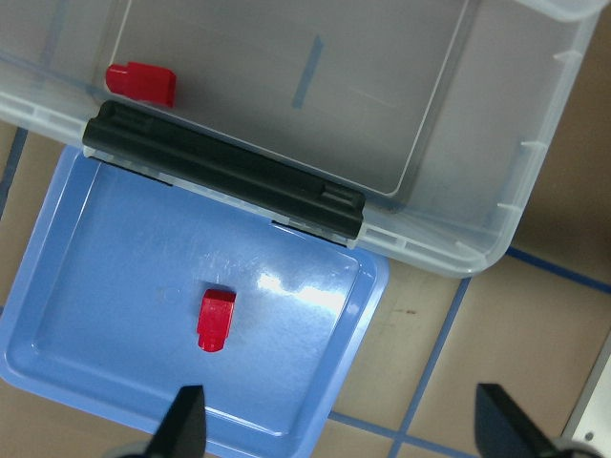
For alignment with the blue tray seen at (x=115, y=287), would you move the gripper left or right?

Left, no doubt.

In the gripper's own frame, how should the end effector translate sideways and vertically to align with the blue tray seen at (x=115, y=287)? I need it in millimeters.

Move the gripper 208 mm to the left and 30 mm down.

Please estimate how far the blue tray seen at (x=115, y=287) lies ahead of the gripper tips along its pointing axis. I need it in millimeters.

Estimated 285 mm.

